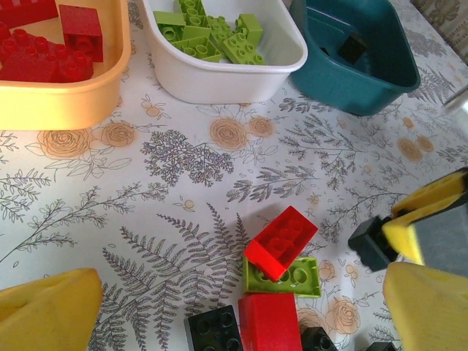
An arrow in the image starts at the small black plastic lego brick seen at (213, 328) and ends at the green brick seen at (300, 281). Ignoring vertical movement, which way does it point, right or left?
Right
Swiping the green brick seen at (300, 281) toward the gripper: right or left, from the camera's view?
Left
